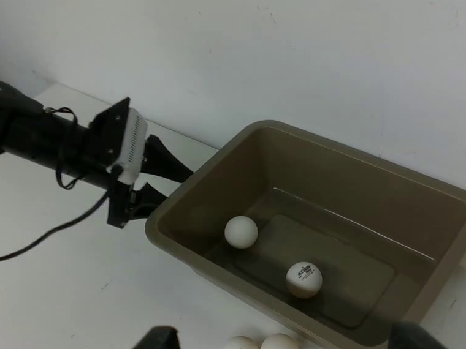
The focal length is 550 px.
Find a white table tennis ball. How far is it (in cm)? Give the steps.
Location: (240, 228)
Edge pixels: (226, 224), (255, 239)
Apparent size = √((255 − 226)² + (239 − 224)²) = 33 px
Actual size ≈ 4.0 cm
Distance from the camera = focal length × actual size ÷ apparent size = 550 × 4.0 ÷ 33 = 66.7 cm
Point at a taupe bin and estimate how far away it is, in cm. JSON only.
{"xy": [354, 215], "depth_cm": 69.3}
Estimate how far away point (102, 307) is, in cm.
67.1
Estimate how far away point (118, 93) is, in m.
0.911
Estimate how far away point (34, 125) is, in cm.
56.4
